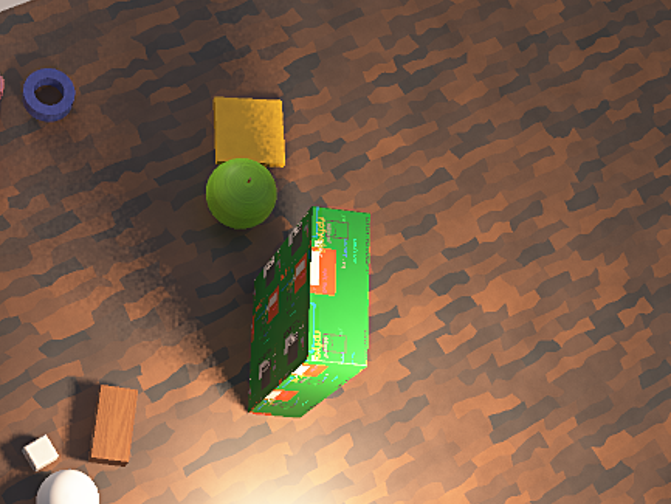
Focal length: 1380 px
[request] Give the depth of the tile seen at (248,131) relative to the camera. Use meters.
[reply] 1.53m.
[request] Pixel (313,388): less than 0.6m from camera? Answer yes or no.
[reply] No.
[request] I wonder if pixel (352,355) is further away from the camera than pixel (501,104). Answer yes or no.
[reply] No.
[request] Along the viewing direction, how far away is pixel (392,292)? Use meters.
[reply] 1.53m.
[request] I'd like the distance from the camera to pixel (50,120). Use meters.
[reply] 1.47m.
[request] How distant is pixel (270,176) from the tile seen at (248,131)? Use meters.
[reply] 0.09m.
